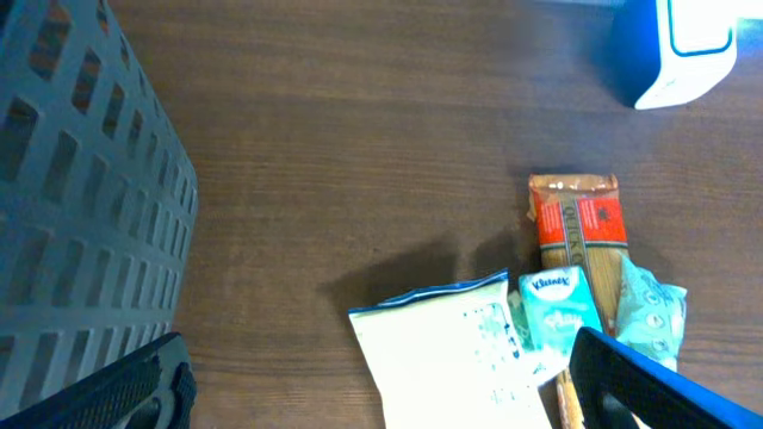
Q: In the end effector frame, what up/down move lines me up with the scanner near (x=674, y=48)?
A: Up by 5.4 centimetres
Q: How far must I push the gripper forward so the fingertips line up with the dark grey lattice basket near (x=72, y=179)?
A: Approximately 8.2 centimetres
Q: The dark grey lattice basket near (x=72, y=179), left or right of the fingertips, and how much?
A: Left by 13.2 centimetres
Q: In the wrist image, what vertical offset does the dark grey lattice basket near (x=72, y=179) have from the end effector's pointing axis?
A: Up by 1.4 centimetres
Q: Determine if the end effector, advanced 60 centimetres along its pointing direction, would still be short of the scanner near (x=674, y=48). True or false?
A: False
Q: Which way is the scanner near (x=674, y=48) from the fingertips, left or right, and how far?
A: Right by 28.5 centimetres
